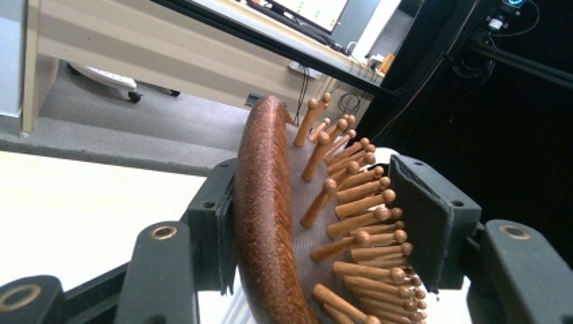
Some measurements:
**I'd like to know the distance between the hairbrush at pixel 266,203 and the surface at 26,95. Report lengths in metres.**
~1.339 m

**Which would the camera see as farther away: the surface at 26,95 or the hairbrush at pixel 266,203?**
The surface at 26,95

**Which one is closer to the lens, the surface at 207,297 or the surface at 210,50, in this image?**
The surface at 207,297

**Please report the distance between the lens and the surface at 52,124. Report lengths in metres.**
~1.180 m

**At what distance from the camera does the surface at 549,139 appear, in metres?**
~1.035 m

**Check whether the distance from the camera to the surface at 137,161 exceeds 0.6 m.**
Yes

